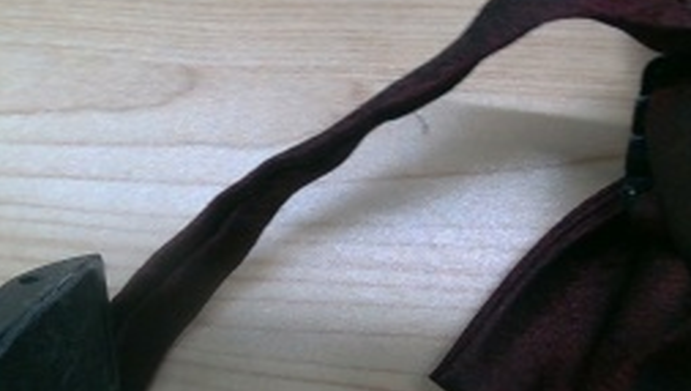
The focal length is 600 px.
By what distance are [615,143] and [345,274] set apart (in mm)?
57

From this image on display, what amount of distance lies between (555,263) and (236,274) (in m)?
0.057

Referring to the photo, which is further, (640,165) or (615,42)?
(615,42)

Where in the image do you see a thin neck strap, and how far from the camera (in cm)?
(654,326), 8.0 cm

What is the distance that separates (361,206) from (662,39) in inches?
2.19

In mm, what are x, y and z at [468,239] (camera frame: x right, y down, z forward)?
(23, 8, 110)

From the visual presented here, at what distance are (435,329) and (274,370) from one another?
0.030m

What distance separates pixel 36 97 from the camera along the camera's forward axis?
0.122 metres

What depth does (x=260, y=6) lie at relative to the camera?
0.124 meters

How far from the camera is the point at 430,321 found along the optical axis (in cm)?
10.6

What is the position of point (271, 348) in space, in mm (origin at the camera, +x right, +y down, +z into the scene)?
(-13, 28, 107)

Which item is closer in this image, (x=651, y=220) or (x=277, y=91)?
(x=651, y=220)

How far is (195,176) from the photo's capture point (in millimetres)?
116

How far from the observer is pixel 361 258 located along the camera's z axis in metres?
0.110

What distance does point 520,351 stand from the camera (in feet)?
0.292

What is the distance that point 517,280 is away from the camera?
9.2cm

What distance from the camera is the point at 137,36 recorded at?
0.124 m

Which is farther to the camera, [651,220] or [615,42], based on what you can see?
[615,42]
